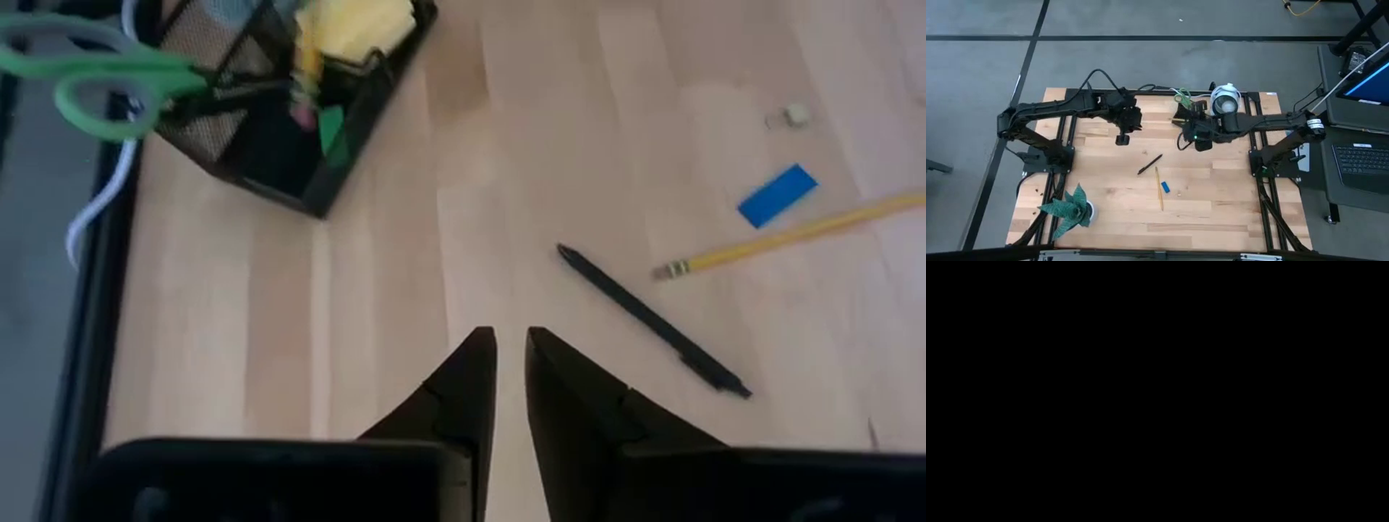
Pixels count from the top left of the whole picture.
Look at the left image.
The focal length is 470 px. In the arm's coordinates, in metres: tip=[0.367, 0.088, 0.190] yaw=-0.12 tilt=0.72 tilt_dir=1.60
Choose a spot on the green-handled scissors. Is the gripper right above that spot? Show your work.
Green-handled scissors: pixel (87, 79)
Spot straight below the gripper: (527, 406)
Offset right in the picture ≈ -0.211 m
Offset up in the picture ≈ 0.151 m
Picture right, in the arm's axes = (cos(yaw), sin(yaw)) = (cos(-0.12), sin(-0.12)) = (0.993, -0.120)
Picture up, in the arm's axes = (-sin(yaw), cos(yaw)) = (0.120, 0.993)
Move = offset right × picture right + offset up × picture up = -0.211 × (0.993, -0.120) + 0.151 × (0.120, 0.993) = (-0.191, 0.175) m
New position = tip + move = (0.367, 0.088) + (-0.191, 0.175) = (0.176, 0.263) m
Distance to move = √((-0.191)² + 0.175²) = 0.259 m
Lined up (within 0.02 m)? 0.259 ≥ 0.02, so no
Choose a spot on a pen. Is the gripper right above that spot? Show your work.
Pen: pixel (652, 319)
Spot straight below the gripper: (527, 406)
Offset right in the picture ≈ 0.080 m
Offset up in the picture ≈ 0.050 m
Picture right, in the arm's axes = (cos(yaw), sin(yaw)) = (cos(-0.12), sin(-0.12)) = (0.993, -0.120)
Picture up, in the arm's axes = (-sin(yaw), cos(yaw)) = (0.120, 0.993)
Move = offset right × picture right + offset up × picture up = 0.080 × (0.993, -0.120) + 0.050 × (0.120, 0.993) = (0.085, 0.040) m
New position = tip + move = (0.367, 0.088) + (0.085, 0.040) = (0.452, 0.128) m
Distance to move = √(0.085² + 0.040²) = 0.094 m
Lined up (within 0.02 m)? 0.094 ≥ 0.02, so no
